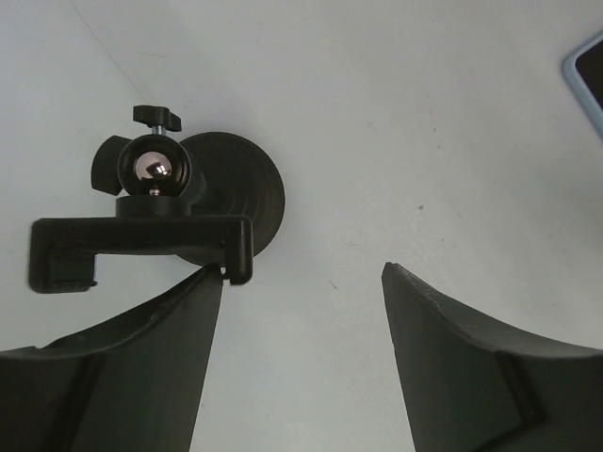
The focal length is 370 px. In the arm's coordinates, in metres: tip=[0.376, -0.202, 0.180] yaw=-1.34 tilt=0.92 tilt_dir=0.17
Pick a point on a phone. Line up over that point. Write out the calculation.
Phone: pixel (582, 66)
Spot straight below the gripper: (286, 256)
Gap right in the picture ≈ 0.269 m
Gap up in the picture ≈ 0.169 m
Picture right, in the arm's axes = (cos(yaw), sin(yaw)) = (cos(-1.34), sin(-1.34)) = (0.229, -0.973)
Picture up, in the arm's axes = (-sin(yaw), cos(yaw)) = (0.973, 0.229)
Move = gap right · picture right + gap up · picture up = 0.269 · (0.229, -0.973) + 0.169 · (0.973, 0.229) = (0.226, -0.223) m
Target = tip + move = (0.376, -0.202) + (0.226, -0.223) = (0.602, -0.425) m
Distance to move = √(0.226² + (-0.223)²) = 0.317 m
Lined up before the move (within 0.02 m)? 0.317 ≥ 0.02, so no
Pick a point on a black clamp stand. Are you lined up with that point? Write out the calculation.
Black clamp stand: pixel (231, 171)
Spot straight below the gripper: (286, 256)
Gap right in the picture ≈ -0.044 m
Gap up in the picture ≈ 0.069 m
Picture right, in the arm's axes = (cos(yaw), sin(yaw)) = (cos(-1.34), sin(-1.34)) = (0.229, -0.973)
Picture up, in the arm's axes = (-sin(yaw), cos(yaw)) = (0.973, 0.229)
Move = gap right · picture right + gap up · picture up = -0.044 · (0.229, -0.973) + 0.069 · (0.973, 0.229) = (0.057, 0.059) m
Target = tip + move = (0.376, -0.202) + (0.057, 0.059) = (0.433, -0.143) m
Distance to move = √(0.057² + 0.059²) = 0.082 m
Lined up (within 0.02 m)? 0.082 ≥ 0.02, so no
